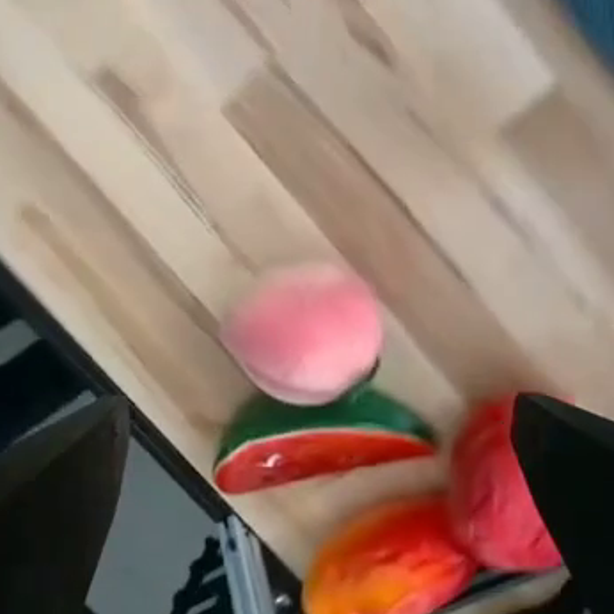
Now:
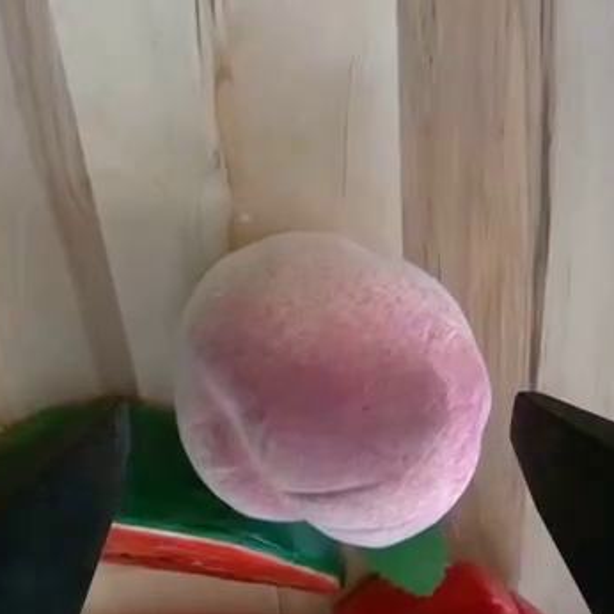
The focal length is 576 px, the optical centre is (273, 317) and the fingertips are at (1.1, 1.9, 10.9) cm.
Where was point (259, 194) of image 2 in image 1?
[254, 259]
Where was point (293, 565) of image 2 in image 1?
[395, 434]
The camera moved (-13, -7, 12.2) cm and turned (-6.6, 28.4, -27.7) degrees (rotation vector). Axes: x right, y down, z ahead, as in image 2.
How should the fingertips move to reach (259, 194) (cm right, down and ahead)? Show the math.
In image 1: (254, 259)
Lens distortion: small
Corrected for the turn = (254, 259) rotated by (6.6, -28.4, 27.7) degrees = (1, 101)
Parallax in x = 1 - 259 = -258 px
Pixels from centre = 1 - 273 = -272 px
Depth = (focal length · move right - pixels from centre · move ahead) / parallax = (576 · (-13) - (-272) · 12.2) / (-258) = (-7488 - (-3318.4)) / (-258) = -4169.6 / (-258) = 16.2 cm
Right of the camera = (x - centre x) · depth / focal length = (259 - 273) · 16.2 / 576 = -0.4 cm
Down from the camera = (y - centre y) · depth / focal length = (194 - 317) · 16.2 / 576 = -3.5 cm
From the fingertips = (right, down, depth) - fingertips = (-0.4, -3.5, 16.2) - (1.1, 1.9, 10.9) = (-1.5, -5.4, 5.3) cm
Between the fingers? no
